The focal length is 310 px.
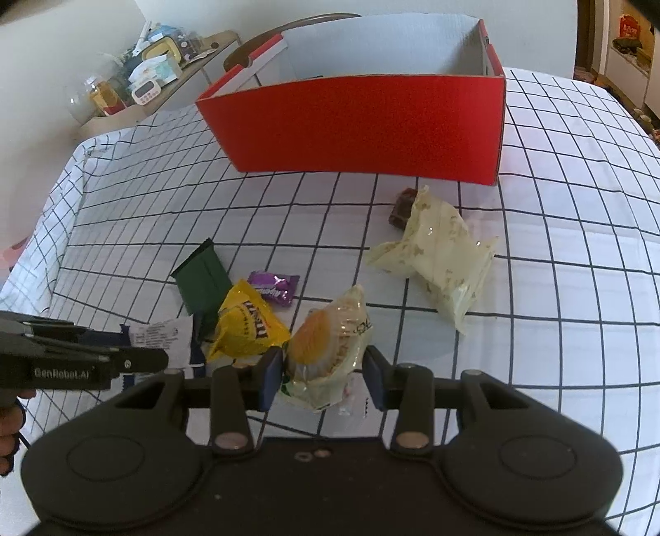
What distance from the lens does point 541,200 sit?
0.21m

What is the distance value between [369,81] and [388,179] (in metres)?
0.10

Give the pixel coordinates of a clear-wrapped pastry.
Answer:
(326, 346)

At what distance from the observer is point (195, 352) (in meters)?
0.21

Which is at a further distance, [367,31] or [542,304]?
[367,31]

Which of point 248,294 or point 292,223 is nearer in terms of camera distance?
point 248,294

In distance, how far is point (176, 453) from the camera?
0.05 metres

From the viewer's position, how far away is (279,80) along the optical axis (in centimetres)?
35.5

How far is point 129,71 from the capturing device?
0.66m

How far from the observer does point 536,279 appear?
18.3 centimetres

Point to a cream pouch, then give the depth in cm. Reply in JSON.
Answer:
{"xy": [441, 256], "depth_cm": 17.0}

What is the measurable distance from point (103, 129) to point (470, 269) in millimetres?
898

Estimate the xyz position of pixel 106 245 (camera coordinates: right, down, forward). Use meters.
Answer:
(-0.317, -0.051, 0.363)

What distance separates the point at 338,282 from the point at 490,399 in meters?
0.16

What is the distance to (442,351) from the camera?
0.594 feet

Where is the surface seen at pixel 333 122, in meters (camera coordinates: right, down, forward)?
(0.008, -0.130, 0.230)

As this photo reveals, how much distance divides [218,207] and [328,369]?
0.838 feet

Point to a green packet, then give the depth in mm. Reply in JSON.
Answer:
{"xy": [202, 280], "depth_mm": 253}

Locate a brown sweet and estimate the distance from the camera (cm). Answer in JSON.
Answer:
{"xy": [400, 210], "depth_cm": 21.9}

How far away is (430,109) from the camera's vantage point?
0.613 ft

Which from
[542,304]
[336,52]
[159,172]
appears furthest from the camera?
[159,172]

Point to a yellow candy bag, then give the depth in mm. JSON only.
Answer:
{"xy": [248, 326], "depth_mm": 192}

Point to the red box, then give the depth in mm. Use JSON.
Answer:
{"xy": [363, 120], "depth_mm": 218}
